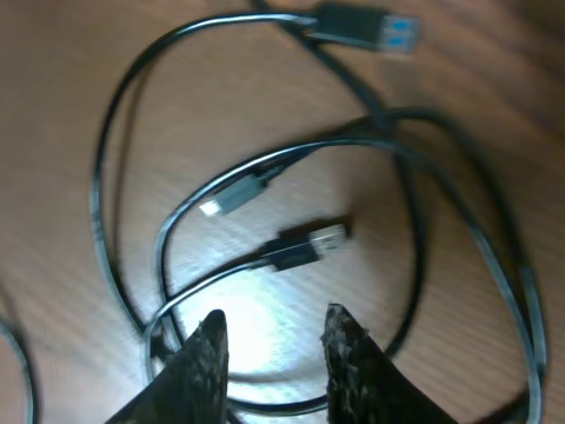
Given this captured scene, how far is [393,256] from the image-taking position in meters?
0.158

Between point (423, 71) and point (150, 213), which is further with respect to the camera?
point (150, 213)

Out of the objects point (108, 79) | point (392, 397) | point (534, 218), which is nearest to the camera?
point (392, 397)

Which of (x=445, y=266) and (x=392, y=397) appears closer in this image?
(x=392, y=397)

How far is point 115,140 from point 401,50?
0.435 feet

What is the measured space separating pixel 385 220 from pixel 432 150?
0.110ft

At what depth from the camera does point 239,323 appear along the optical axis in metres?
0.172

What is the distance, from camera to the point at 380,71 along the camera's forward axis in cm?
15.5

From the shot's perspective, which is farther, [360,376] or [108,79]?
[108,79]

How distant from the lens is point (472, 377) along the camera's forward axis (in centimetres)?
15.6

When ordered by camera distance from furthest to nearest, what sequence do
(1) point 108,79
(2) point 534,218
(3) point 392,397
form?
(1) point 108,79, (2) point 534,218, (3) point 392,397

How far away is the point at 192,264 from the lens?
174mm

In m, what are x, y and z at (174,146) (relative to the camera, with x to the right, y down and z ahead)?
(-0.049, -0.030, 0.172)

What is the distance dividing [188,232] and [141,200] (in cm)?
2.8

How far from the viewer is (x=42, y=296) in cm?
19.0

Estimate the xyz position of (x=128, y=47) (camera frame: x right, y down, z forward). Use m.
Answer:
(-0.071, -0.076, 0.174)

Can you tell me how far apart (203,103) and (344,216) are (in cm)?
8.0

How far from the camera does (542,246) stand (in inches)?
5.85

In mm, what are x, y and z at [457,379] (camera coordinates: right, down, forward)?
(71, 68, 157)

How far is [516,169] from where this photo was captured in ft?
0.487

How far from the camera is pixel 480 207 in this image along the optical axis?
151 mm

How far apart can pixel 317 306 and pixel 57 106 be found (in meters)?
0.157

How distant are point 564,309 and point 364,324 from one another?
0.075m
